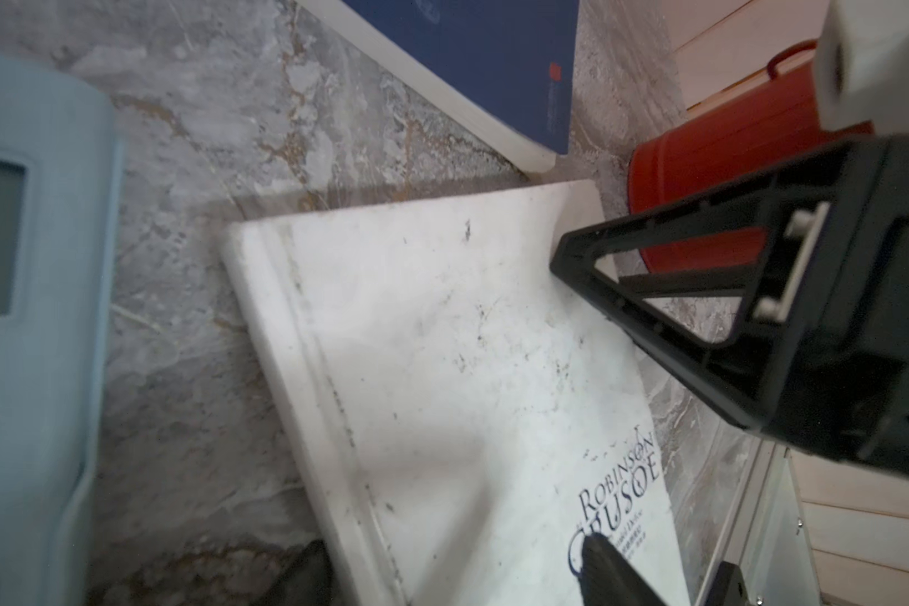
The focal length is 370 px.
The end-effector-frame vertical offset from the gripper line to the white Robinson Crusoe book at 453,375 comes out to three centimetres up.
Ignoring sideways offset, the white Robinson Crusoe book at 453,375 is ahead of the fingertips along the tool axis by three centimetres.
